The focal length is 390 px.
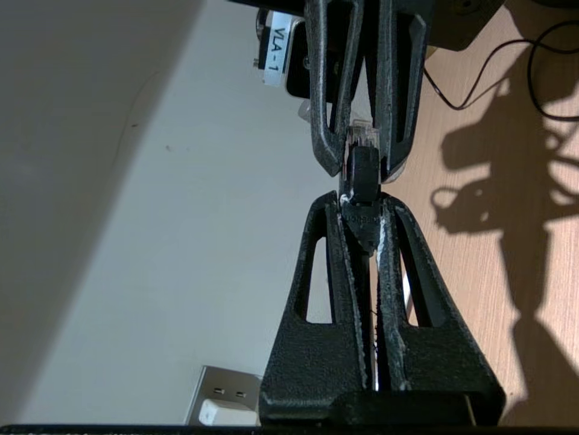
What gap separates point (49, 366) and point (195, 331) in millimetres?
166

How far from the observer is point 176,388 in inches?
20.79

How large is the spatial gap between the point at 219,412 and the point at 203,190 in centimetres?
29.5

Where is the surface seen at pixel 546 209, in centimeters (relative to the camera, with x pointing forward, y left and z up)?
(39.6, -27.7, 0.8)

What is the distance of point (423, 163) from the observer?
60.0cm

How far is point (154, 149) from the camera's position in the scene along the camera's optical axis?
21.48 inches

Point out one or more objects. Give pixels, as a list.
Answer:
- ethernet cable (363, 180)

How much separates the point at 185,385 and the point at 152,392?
1.68 inches

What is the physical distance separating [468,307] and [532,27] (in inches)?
14.29

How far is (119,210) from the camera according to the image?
1.711 ft

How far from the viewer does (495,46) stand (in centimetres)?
52.4

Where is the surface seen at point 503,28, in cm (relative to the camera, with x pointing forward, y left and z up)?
(51.6, -29.6, 26.1)

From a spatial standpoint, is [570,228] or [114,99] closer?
[570,228]

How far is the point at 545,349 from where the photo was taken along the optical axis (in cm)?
35.6

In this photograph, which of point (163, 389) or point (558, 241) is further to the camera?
point (163, 389)

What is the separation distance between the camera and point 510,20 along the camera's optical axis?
0.51 meters

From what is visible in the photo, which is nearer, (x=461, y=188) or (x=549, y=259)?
(x=549, y=259)

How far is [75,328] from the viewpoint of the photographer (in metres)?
0.49
